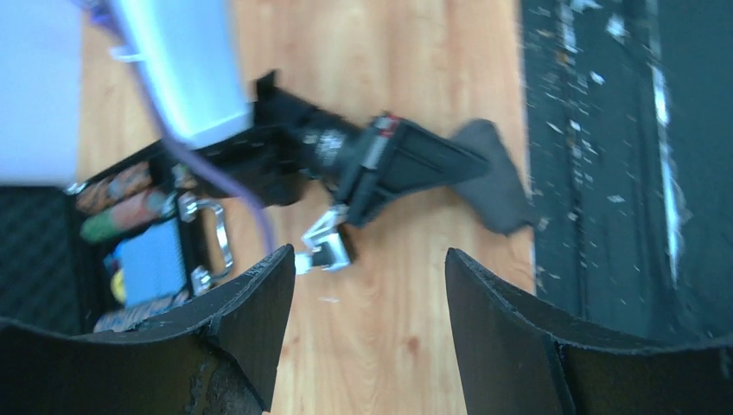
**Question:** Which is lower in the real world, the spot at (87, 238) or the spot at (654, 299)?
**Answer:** spot at (654, 299)

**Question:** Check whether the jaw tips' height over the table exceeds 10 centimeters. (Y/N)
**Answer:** Y.

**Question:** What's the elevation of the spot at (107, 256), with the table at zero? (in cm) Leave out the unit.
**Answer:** 2.6

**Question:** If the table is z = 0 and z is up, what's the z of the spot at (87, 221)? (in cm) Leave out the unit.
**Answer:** 4.7

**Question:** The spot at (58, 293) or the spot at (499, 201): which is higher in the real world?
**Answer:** spot at (58, 293)

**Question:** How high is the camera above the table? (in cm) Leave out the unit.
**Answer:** 36.2

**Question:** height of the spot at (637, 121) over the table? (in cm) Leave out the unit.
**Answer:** 0.0

